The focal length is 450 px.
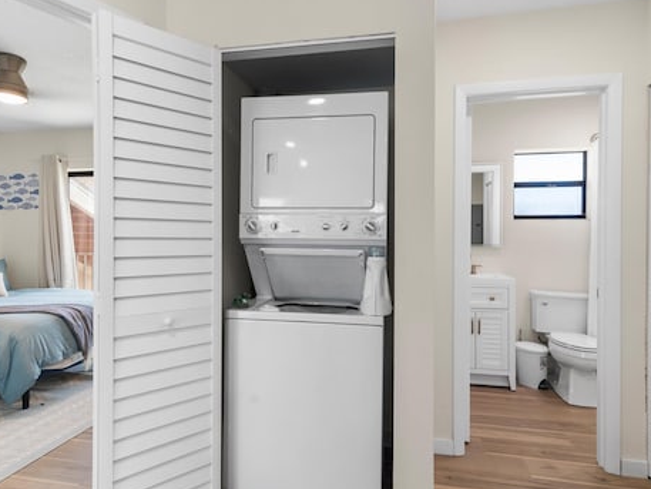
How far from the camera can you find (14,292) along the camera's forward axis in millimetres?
4946

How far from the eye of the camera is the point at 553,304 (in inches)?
154

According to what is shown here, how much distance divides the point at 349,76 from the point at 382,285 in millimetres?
1571

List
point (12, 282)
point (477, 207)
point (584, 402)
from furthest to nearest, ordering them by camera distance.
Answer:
point (12, 282), point (477, 207), point (584, 402)

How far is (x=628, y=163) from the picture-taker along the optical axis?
247 centimetres

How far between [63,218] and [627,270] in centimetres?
584

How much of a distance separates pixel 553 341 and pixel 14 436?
387 cm

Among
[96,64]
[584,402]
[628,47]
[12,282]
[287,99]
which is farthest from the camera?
[12,282]

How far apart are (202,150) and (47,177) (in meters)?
4.70

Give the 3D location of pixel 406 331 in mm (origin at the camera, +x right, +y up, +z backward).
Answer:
(327, -350, -1817)

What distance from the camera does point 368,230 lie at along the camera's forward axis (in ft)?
6.42

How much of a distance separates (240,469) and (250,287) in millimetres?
927

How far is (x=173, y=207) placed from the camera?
5.83ft

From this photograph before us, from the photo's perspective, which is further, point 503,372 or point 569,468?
point 503,372

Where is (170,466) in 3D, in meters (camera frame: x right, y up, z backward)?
(-0.61, -0.88, -1.78)

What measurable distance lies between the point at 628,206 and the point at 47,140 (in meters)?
6.18

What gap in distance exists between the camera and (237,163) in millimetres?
2511

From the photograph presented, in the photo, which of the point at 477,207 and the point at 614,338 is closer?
the point at 614,338

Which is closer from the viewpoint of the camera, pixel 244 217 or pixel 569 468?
pixel 244 217

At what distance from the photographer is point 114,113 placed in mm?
1617

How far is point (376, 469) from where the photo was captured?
1898 mm

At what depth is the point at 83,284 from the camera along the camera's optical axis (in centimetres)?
603

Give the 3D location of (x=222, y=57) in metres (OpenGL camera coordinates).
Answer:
(-0.47, 0.85, -2.04)
